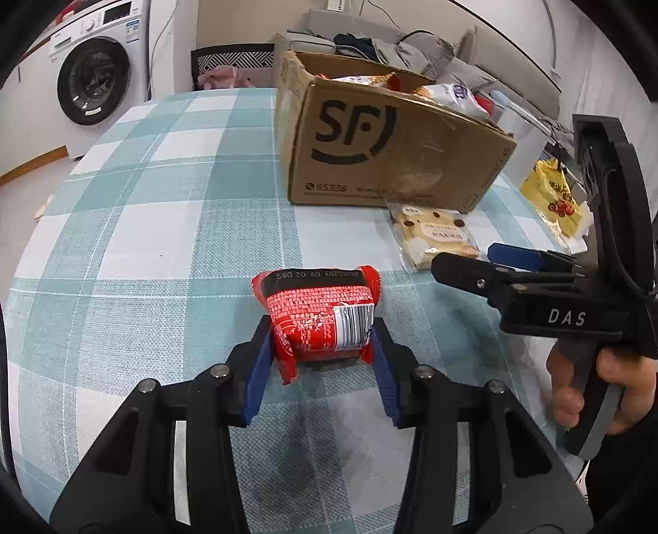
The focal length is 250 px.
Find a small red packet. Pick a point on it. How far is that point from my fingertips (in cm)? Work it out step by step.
Where the fingertips would meet: pixel (322, 322), depth: about 13.1 cm
Small red packet: pixel (320, 310), depth: about 11.1 cm
Ahead = object depth - fingertip depth = 11.1 - 13.1 = -2.0 cm
Right of the fingertips: about -0.1 cm
Down from the fingertips: about -1.1 cm
Distance = sqrt(ahead^2 + right^2 + down^2) = sqrt((-2.0)^2 + (-0.1)^2 + (-1.1)^2) = 2.3 cm
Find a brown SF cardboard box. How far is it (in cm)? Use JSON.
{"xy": [353, 145], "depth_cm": 16.0}
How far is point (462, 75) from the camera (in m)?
1.068
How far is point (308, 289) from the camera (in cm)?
11.8
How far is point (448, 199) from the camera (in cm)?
21.7
